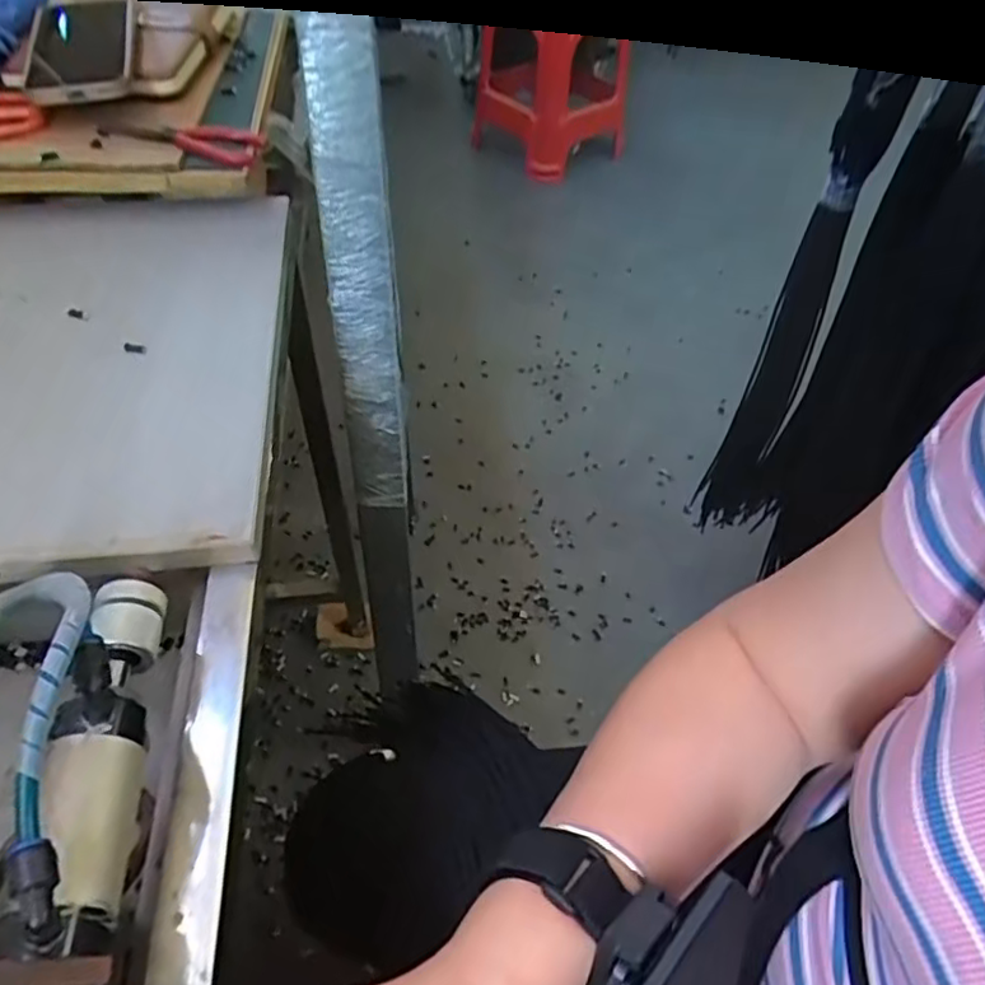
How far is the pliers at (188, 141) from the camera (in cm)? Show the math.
Opposite edges: (97, 130), (262, 152)
Physical size parallel to the image plane ≈ 13.1 cm
Size in the image = √((262 - 97)² + (152 - 130)²) = 166 px
Focal length ≈ 740 px
Depth = focal length · physical size / size in the image = 740 · 13.1 / 166 = 58.4 cm
